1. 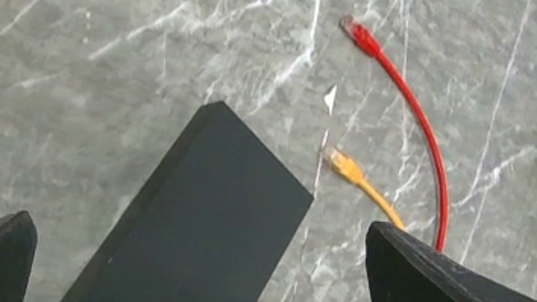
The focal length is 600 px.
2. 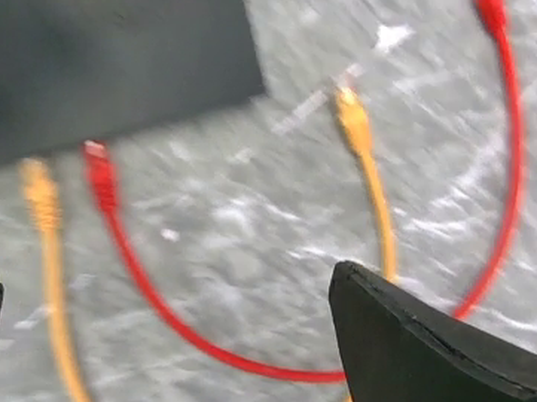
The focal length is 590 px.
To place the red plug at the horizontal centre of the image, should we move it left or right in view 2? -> right
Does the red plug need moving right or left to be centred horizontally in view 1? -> left
